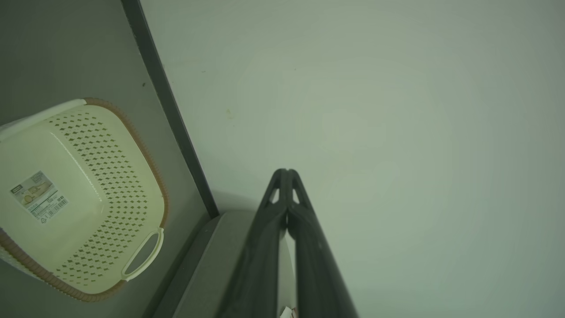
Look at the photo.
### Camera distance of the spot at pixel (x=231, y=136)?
It's 66.4cm away.

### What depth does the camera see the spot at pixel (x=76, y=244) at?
40.8cm, roughly.

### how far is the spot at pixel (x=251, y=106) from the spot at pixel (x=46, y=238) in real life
approx 52.3cm

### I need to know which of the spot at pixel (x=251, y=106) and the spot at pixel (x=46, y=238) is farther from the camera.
I'd go with the spot at pixel (x=251, y=106).

